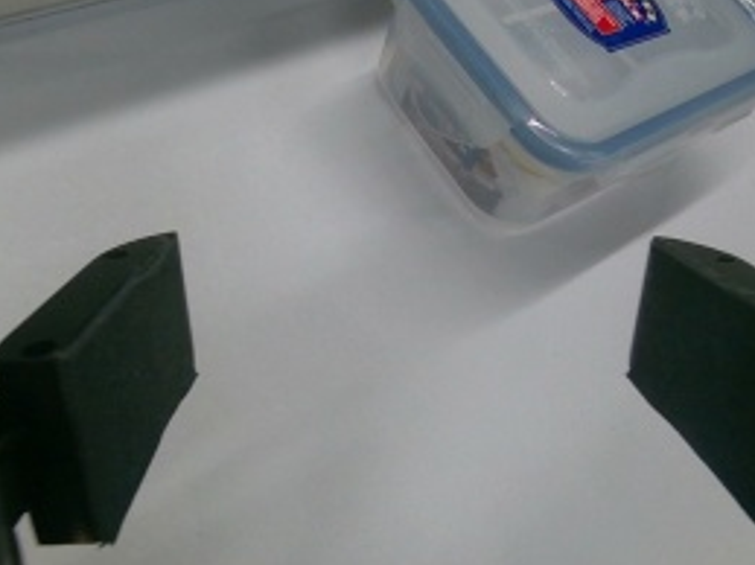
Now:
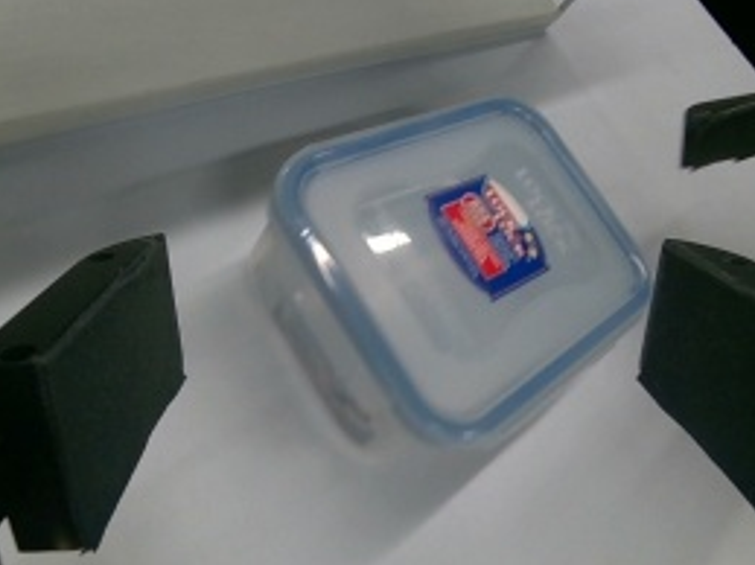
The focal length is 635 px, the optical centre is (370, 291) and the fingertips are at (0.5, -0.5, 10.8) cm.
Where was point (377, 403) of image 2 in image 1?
[497, 128]
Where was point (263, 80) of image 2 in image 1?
out of view
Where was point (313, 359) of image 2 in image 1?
[439, 134]
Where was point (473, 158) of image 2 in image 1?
out of view
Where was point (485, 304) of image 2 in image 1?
[602, 54]
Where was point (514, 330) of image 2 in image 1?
[634, 79]
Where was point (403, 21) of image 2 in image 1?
out of view
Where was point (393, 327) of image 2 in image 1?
[510, 65]
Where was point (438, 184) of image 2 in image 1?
out of view
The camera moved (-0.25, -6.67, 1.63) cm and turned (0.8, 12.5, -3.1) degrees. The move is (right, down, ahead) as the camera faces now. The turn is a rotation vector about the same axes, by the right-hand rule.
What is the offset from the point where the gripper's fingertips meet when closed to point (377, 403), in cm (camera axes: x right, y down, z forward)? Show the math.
Same point in image 1: (497, 128)
Lens distortion: small
Corrected for the turn = (497, 128) rotated by (-0.8, -12.5, 3.1) degrees = (365, 144)
Disparity in y = 144 − 403 = -259 px
Pixels from centre = 144 − 291 = -147 px
Depth = (focal length × move down − pixels from centre × move ahead) / disparity = (635 × (-6.67) − (-147) × 1.63) / (-259) = (-4235.45 − (-239.61)) / (-259) = -3995.84 / (-259) = 15.4 cm
Right of the camera = (x − centre x) × depth / focal length = (377 − 370) × 15.4 / 635 = 0.2 cm
Down from the camera = (y − centre y) × depth / focal length = (403 − 291) × 15.4 / 635 = 2.7 cm
Offset = (right, down, depth) − fingertips = (0.2, 2.7, 15.4) − (0.5, -0.5, 10.8) = (-0.3, 3.2, 4.6) cm
Is that point where the fingertips would close? no
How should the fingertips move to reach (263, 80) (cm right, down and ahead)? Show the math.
Same point in image 1: out of view, so can't triangulate
Estimated depth ≈ 23.4 cm
Right of the camera = (x − centre x) × depth / focal length = (263 − 370) × 23.4 / 635 = -3.9 cm
Down from the camera = (y − centre y) × depth / focal length = (80 − 291) × 23.4 / 635 = -7.8 cm
Offset = (right, down, depth) − fingertips = (-3.9, -7.8, 23.4) − (0.5, -0.5, 10.8) = (-4.4, -7.3, 12.6) cm
Is that point where the fingertips would close? no
